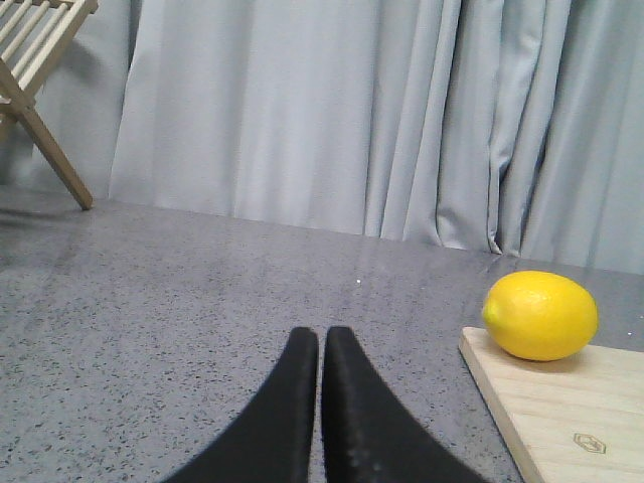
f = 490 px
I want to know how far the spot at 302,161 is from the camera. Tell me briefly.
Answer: 71.2 cm from the camera.
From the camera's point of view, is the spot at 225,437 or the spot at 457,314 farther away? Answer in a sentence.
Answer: The spot at 457,314 is more distant.
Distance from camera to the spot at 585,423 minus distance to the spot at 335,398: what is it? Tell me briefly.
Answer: About 21.0 cm further away.
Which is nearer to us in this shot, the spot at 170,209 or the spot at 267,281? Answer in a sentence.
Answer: The spot at 267,281 is nearer.
